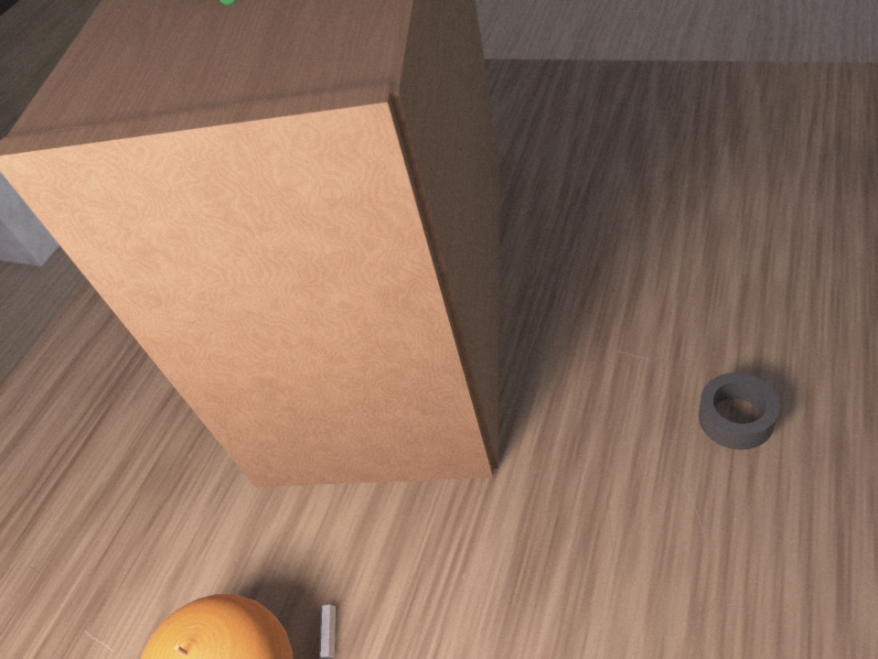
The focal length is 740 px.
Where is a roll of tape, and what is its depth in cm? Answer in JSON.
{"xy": [744, 392], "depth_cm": 49.1}
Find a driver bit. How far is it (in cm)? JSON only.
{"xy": [327, 631], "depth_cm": 44.3}
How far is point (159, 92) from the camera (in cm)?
31.6
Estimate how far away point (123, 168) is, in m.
0.308
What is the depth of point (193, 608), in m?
0.403
